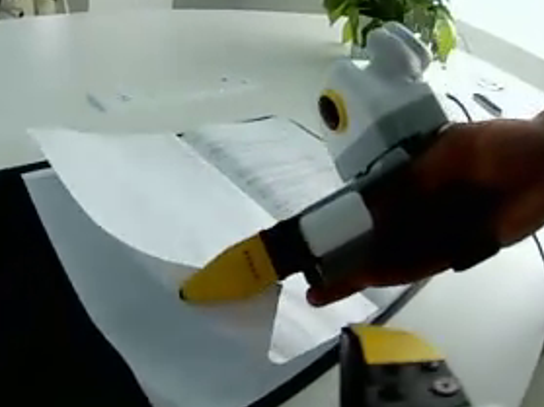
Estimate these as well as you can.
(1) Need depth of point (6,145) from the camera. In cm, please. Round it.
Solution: 38
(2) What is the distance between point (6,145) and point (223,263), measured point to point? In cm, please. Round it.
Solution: 34
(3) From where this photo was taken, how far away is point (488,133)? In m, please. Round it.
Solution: 0.20
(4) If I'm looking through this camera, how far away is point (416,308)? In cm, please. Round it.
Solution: 35
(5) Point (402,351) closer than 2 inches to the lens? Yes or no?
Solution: no
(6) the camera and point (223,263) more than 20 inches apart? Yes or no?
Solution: no
